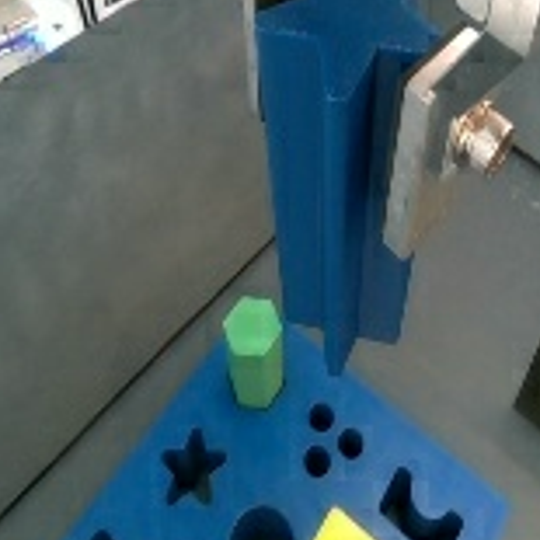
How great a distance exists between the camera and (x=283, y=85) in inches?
5.06

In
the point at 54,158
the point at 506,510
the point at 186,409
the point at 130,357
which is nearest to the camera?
the point at 506,510

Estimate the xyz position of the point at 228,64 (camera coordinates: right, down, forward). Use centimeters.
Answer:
(-4.0, -14.8, 52.7)

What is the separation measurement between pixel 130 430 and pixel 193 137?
20.2 centimetres

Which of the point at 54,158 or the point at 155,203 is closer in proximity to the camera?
the point at 54,158

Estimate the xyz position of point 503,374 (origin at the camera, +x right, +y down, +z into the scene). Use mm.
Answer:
(205, 69, 467)

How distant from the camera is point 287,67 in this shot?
0.127 m

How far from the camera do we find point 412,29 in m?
0.124

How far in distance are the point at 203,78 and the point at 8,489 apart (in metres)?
0.306

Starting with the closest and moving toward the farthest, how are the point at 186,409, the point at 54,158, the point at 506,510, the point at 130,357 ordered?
1. the point at 506,510
2. the point at 186,409
3. the point at 54,158
4. the point at 130,357

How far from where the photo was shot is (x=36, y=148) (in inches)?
17.35

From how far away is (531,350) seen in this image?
478 millimetres

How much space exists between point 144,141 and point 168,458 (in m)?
0.209

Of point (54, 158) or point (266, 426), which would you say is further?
point (54, 158)

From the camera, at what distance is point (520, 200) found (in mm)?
572

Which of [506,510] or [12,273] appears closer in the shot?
[506,510]

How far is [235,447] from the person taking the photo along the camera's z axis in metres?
0.393

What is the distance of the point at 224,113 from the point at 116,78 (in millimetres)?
102

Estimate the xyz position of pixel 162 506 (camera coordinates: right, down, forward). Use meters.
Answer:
(-0.073, 0.120, 0.375)

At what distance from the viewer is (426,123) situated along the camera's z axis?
0.099 m

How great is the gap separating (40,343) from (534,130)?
0.526 metres

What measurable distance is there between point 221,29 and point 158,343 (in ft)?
0.752

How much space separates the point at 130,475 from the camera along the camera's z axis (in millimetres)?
388
